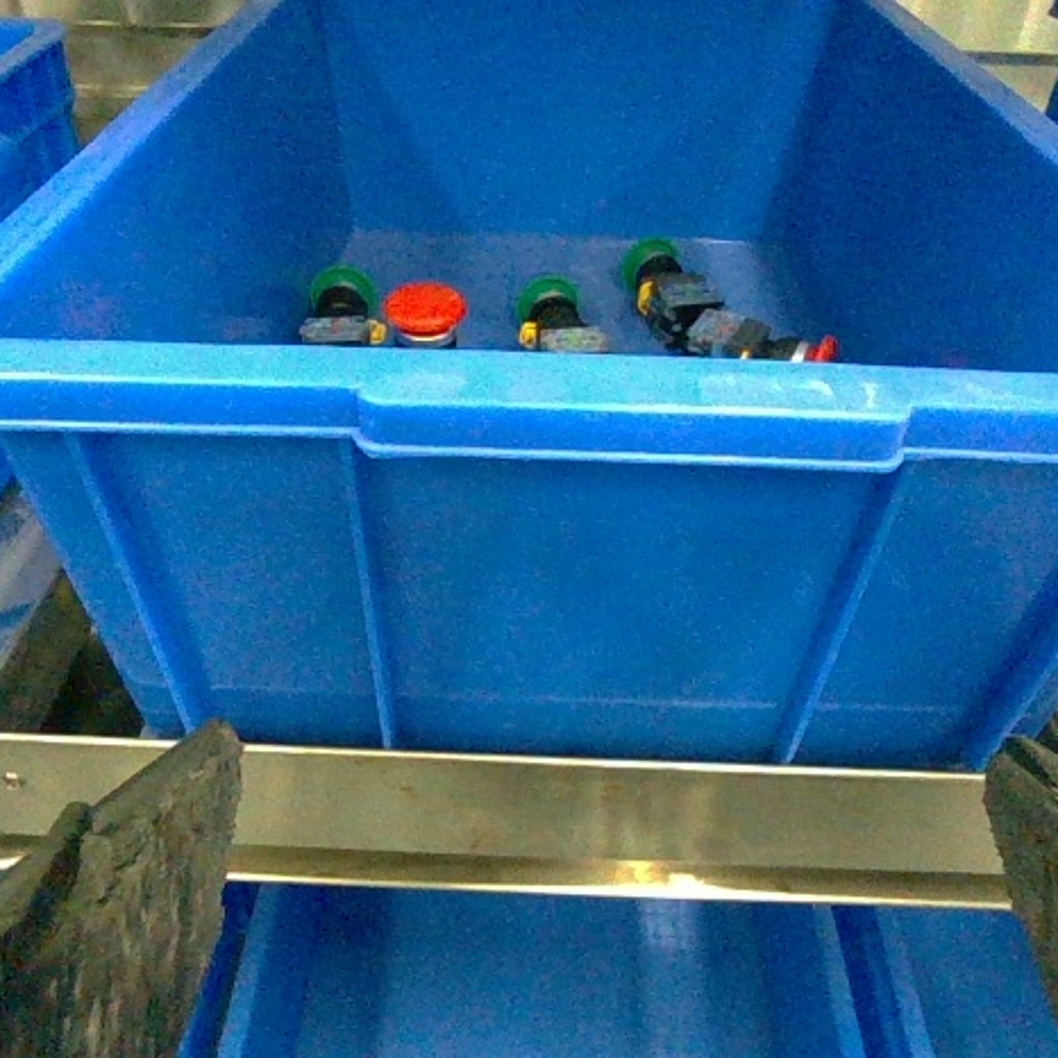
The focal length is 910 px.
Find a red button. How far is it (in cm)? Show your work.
Location: (427, 307)
Edge pixels: (384, 309), (466, 309)
Apparent size = 466 - 384 = 82 px
Real size ≈ 4.5 cm
Distance from the camera = focal length × real size / apparent size = 910 × 4.5 / 82 = 49.9 cm
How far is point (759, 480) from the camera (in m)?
0.21
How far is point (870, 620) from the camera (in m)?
0.25
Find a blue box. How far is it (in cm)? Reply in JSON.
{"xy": [641, 550], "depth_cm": 23.2}
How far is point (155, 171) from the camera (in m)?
0.32
